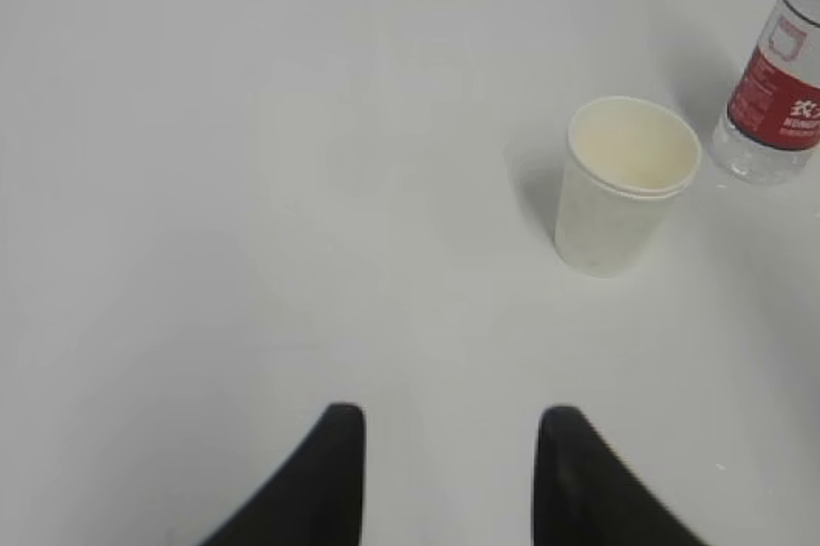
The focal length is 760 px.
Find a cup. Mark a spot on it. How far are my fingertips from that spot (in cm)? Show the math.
Where the fingertips would meet: at (460, 448), depth ≈ 12.0 cm
Cup: at (633, 158), depth ≈ 41.5 cm
Forward = object depth - fingertip depth = 41.5 - 12.0 = 29.5 cm
Right of the fingertips ≈ 10.0 cm
Down from the fingertips ≈ -7.9 cm
Distance = sqrt(forward^2 + right^2 + down^2) = sqrt(29.5^2 + 10.0^2 + (-7.9)^2) = 32.1 cm
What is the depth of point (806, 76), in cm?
43.3
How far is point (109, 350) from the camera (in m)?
0.40
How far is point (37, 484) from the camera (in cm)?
35.3
